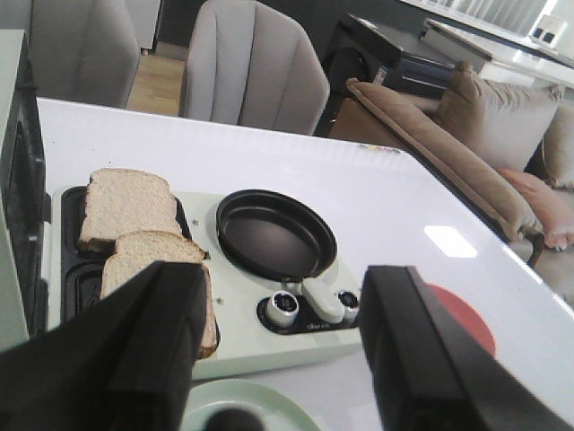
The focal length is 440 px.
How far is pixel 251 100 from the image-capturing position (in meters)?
1.398

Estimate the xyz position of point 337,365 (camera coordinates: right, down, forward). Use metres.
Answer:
(0.059, 0.199, 0.519)

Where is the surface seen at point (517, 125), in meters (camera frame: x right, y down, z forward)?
(1.015, -0.311, 1.962)

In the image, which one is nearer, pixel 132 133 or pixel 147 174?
pixel 147 174

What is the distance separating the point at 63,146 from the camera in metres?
0.678

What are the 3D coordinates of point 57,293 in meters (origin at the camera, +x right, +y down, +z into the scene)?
(-0.201, 0.085, 0.388)

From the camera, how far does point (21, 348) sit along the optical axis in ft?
0.236

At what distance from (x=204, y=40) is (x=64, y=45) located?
0.349 metres

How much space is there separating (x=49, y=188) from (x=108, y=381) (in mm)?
594

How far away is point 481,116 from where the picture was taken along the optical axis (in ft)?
6.193

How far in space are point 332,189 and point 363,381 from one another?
1.386ft

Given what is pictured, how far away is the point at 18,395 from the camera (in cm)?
6.0

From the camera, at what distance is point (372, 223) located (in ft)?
2.682

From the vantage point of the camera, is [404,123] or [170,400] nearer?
[170,400]

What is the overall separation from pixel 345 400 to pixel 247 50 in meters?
1.100

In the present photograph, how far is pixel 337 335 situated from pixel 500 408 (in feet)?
1.402

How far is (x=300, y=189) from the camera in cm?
82.6

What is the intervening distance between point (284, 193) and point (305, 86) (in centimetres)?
67.7

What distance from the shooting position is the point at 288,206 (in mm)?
616

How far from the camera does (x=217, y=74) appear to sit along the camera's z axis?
4.236 ft

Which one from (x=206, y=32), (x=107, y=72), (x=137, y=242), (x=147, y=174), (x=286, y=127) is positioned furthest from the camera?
(x=286, y=127)

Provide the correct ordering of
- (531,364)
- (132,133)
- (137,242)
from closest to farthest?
(137,242), (531,364), (132,133)

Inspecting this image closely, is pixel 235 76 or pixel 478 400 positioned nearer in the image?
pixel 478 400
